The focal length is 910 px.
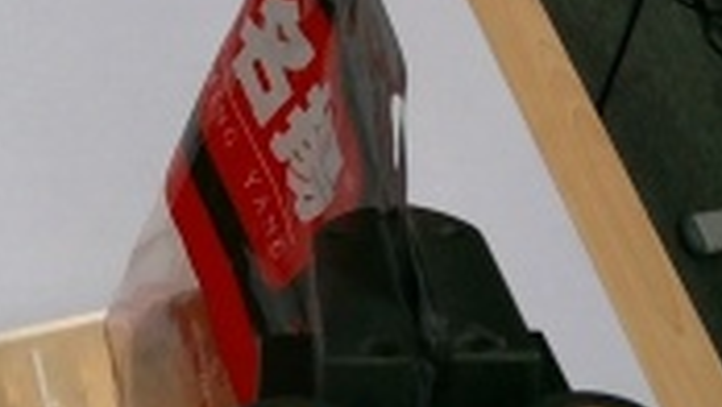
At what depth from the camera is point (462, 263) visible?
95 millimetres

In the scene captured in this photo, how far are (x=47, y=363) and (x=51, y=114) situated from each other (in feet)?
0.39

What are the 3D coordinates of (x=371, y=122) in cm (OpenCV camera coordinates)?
(0.1, -0.9, 9.8)

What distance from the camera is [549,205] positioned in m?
0.46

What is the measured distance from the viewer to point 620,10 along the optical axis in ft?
5.60

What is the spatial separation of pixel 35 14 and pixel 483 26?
0.25 metres

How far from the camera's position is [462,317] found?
0.09 meters

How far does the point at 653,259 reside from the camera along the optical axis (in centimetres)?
50.0

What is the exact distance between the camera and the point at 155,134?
37.5 centimetres

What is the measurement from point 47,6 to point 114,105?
0.05 m

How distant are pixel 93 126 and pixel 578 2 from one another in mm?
1427

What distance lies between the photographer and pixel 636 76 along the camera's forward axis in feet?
5.37

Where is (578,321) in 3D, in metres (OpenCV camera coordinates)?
(0.103, 0.056, 0.434)

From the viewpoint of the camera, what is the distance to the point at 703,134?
1.64 metres

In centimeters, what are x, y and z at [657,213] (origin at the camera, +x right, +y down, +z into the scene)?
(48.2, 1.8, 150.0)

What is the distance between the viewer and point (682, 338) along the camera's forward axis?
48.4 cm
